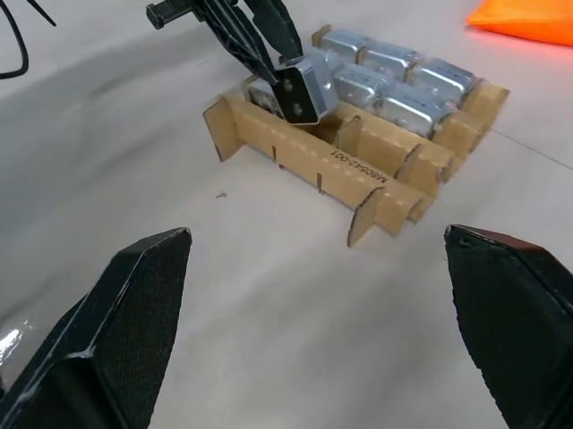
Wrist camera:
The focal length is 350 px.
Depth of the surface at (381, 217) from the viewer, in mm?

about 234 millimetres

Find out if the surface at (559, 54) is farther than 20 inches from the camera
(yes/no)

no

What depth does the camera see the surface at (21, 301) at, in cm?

about 24.0 centimetres

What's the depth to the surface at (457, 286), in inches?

about 3.6 inches

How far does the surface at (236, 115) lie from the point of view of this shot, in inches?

about 11.0 inches

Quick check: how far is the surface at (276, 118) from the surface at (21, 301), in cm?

about 22.1 centimetres

